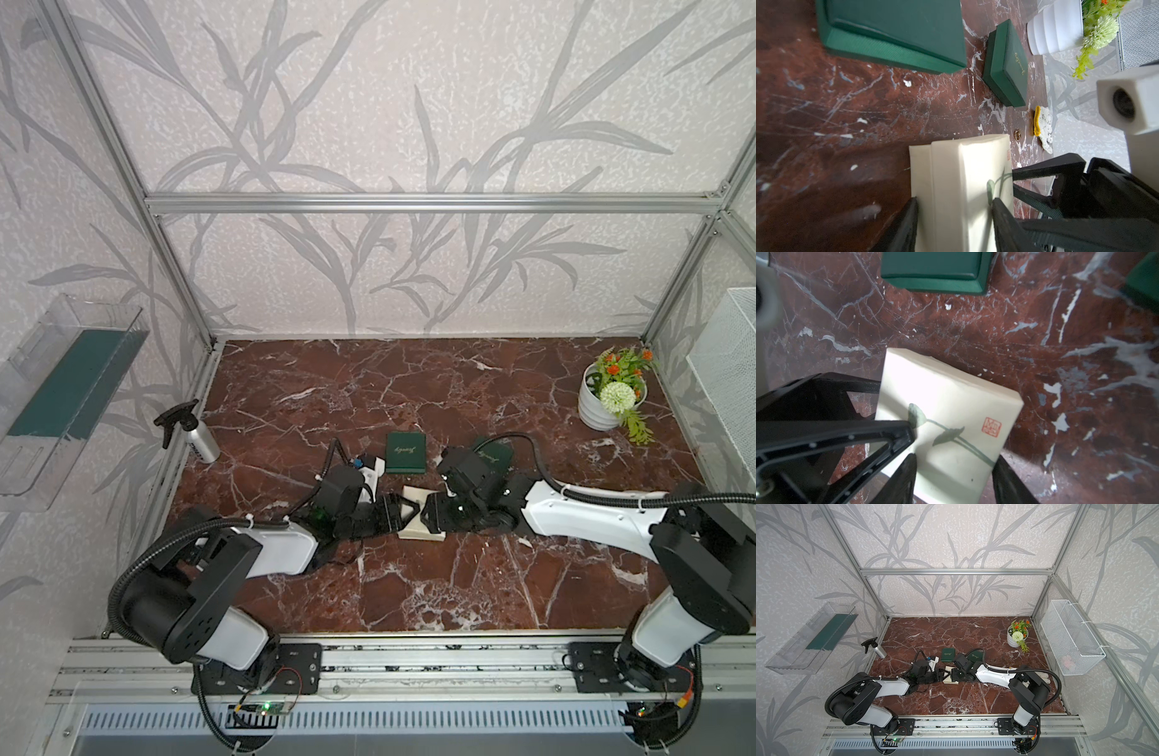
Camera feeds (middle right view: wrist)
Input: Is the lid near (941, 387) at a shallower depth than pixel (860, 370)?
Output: Yes
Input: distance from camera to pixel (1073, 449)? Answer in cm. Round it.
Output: 10 cm, roughly.
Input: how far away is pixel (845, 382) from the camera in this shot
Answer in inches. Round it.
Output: Somewhere near 5 in.
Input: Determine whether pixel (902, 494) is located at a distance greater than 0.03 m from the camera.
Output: Yes
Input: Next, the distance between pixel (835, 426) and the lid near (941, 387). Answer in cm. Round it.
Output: About 6 cm.
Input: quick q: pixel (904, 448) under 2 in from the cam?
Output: No
